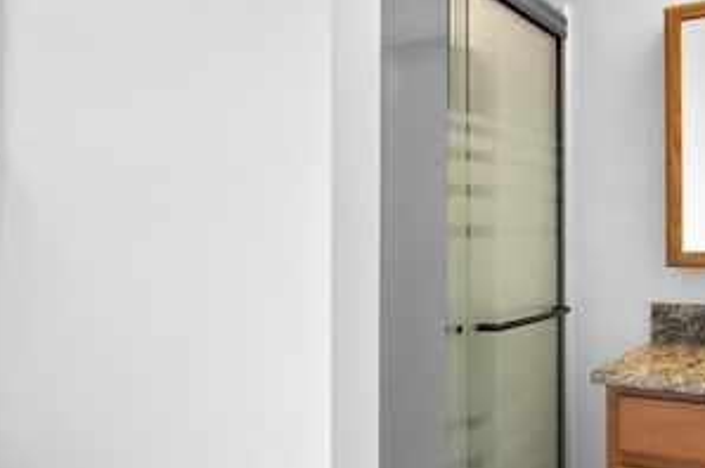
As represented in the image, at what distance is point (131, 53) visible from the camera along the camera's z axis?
141 centimetres

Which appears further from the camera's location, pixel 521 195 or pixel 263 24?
pixel 521 195

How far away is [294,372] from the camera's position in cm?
116

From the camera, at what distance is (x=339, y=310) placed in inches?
44.6

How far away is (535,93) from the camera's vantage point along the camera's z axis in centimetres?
215

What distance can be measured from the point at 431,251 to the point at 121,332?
0.66 m

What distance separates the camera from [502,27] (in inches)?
76.7

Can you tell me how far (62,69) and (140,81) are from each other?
10.3 inches

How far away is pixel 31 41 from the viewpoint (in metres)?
1.63

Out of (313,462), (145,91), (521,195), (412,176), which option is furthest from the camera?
(521,195)

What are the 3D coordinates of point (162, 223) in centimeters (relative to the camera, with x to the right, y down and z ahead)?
(-33, -2, 136)

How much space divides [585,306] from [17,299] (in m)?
1.59

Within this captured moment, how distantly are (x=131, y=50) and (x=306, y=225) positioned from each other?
0.54 m

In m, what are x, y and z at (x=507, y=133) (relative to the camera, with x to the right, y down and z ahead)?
(0.42, -0.27, 1.97)

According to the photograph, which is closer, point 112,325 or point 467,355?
point 112,325

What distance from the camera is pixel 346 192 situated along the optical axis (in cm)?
115

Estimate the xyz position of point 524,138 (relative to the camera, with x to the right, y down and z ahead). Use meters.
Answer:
(0.49, -0.27, 2.07)

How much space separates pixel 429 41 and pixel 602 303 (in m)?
1.09

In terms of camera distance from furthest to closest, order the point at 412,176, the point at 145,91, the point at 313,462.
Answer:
1. the point at 412,176
2. the point at 145,91
3. the point at 313,462

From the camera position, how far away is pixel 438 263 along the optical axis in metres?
1.67

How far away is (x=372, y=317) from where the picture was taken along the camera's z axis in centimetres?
121

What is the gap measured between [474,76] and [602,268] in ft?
2.77
